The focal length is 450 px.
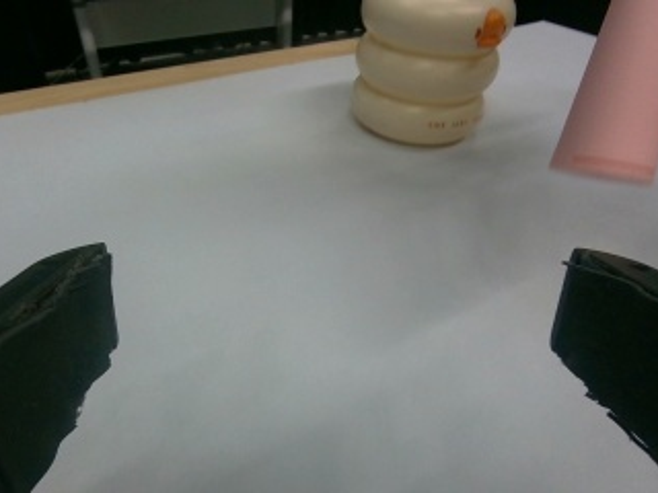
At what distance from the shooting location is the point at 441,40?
287mm

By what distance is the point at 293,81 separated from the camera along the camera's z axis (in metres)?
0.42

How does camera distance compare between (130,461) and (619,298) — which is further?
(130,461)

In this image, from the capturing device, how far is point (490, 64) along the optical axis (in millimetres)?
313

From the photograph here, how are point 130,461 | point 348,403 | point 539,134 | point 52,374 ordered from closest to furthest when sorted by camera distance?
point 52,374 → point 130,461 → point 348,403 → point 539,134

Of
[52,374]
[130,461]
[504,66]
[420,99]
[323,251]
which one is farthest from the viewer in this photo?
[504,66]

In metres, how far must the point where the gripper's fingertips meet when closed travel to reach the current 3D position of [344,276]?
0.12

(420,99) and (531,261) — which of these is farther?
(420,99)

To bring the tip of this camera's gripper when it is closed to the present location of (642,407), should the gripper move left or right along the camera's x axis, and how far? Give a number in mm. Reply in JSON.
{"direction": "right", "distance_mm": 50}

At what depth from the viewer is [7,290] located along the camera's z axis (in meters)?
0.07

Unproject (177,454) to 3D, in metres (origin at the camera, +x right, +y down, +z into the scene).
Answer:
(-0.054, 0.075, 0.156)

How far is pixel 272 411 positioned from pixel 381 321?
0.221 ft

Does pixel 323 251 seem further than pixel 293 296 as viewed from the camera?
Yes

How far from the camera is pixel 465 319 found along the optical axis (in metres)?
0.22

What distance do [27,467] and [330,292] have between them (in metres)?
0.17

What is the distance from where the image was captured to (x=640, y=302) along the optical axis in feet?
0.25

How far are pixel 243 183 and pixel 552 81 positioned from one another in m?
0.35

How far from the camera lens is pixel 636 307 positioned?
76 mm

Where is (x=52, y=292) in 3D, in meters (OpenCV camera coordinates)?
(-0.044, 0.007, 0.067)

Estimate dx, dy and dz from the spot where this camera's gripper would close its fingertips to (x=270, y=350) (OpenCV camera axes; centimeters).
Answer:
(-2.6, 3.8, 7.9)

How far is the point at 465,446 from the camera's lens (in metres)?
0.17

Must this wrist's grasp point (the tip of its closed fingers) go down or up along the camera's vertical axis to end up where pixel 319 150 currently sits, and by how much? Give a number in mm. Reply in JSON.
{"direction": "up", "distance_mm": 77}

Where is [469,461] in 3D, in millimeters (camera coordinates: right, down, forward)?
(51, 78, 166)

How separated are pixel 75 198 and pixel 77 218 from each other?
0.02 m

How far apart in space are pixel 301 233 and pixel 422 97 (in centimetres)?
13.9

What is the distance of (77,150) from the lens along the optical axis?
298 millimetres

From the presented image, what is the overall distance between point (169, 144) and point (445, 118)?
19.7cm
